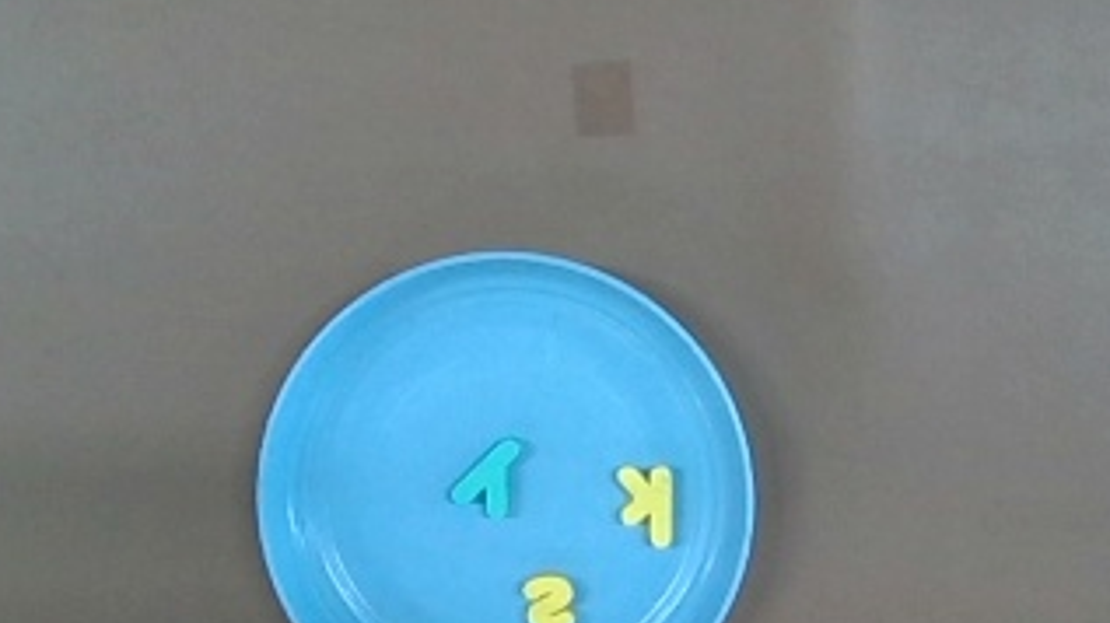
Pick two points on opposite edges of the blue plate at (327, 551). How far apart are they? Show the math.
True size ≈ 20.1 cm
Edge pixels: (257, 500), (758, 500)
Apparent size = 758 - 257 = 501 px
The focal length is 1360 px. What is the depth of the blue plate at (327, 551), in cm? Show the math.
Distance from the camera = focal length * true size / apparent size = 1360 * 20.1 / 501 = 54.6 cm
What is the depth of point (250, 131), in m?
0.56
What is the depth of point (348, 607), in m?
0.56
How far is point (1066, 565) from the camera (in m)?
0.56
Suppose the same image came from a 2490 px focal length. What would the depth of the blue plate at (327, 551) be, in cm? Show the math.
Distance from the camera = focal length * true size / apparent size = 2490 * 20.1 / 501 = 99.9 cm
